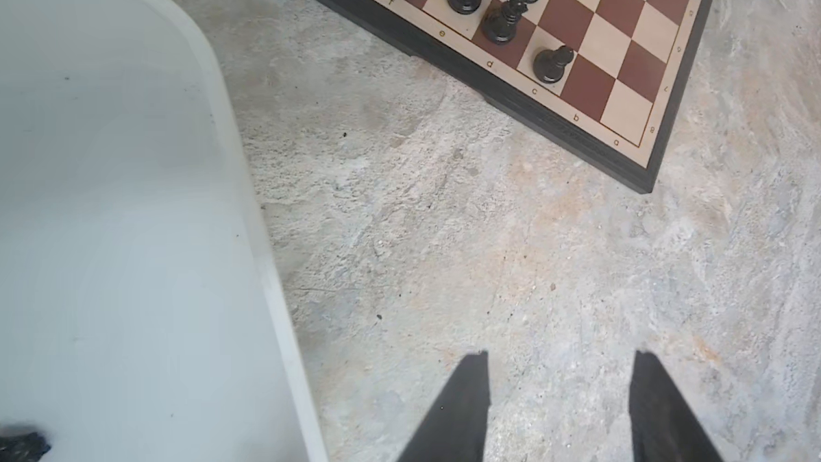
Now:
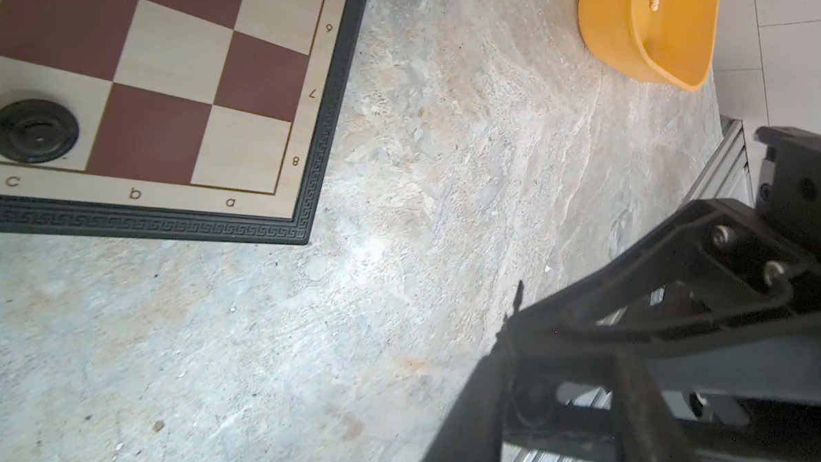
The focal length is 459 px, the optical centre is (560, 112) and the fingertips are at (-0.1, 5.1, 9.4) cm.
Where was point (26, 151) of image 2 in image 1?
[546, 73]
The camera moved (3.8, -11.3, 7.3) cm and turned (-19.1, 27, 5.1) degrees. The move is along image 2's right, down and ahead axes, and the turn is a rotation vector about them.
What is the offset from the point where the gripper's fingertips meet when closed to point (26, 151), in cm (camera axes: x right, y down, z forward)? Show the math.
Same point in image 1: (546, 73)
Lens distortion: small
Without the rotation = (546, 73) rotated by (19.1, -27, -5.1) degrees = (279, -101)
Parallax in x = 279 - 26 = 253 px
Pixels from centre = 279 - 560 = -281 px
Depth = (focal length * move right - pixels from centre * move ahead) / parallax = (459 * 3.8 - (-281) * 7.3) / 253 = (1744.2 - (-2051.3)) / 253 = 3795.5 / 253 = 15.0 cm
Right of the camera: about -17.5 cm
Down from the camera: about 1.1 cm
From the fingertips = (right, down, depth) - fingertips = (-17.5, 1.1, 15.0) - (-0.1, 5.1, 9.4) = (-17.4, -4.0, 5.6) cm
Between the fingers? no
